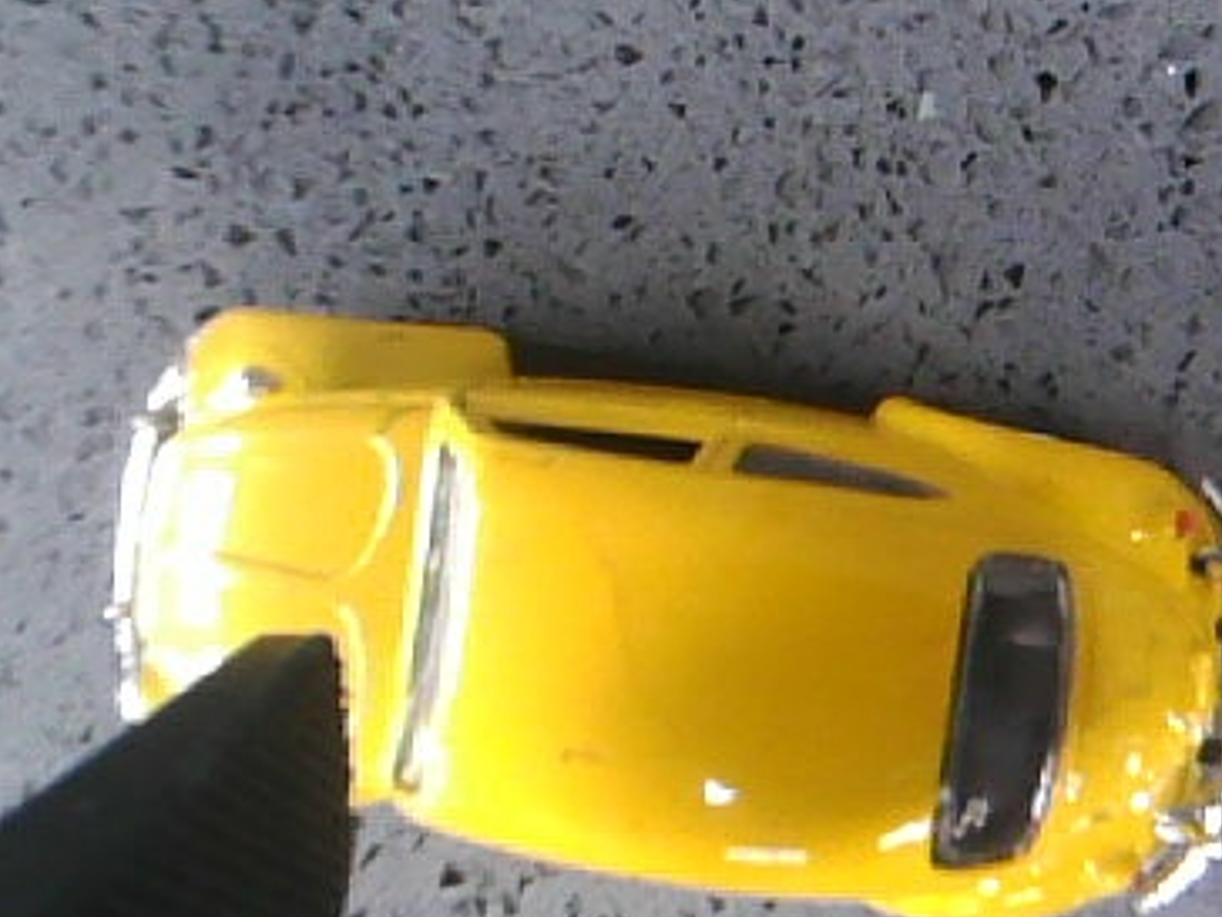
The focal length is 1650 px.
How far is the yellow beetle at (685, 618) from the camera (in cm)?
14.2
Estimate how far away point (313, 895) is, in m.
0.11
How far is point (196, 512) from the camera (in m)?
0.14
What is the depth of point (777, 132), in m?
0.17
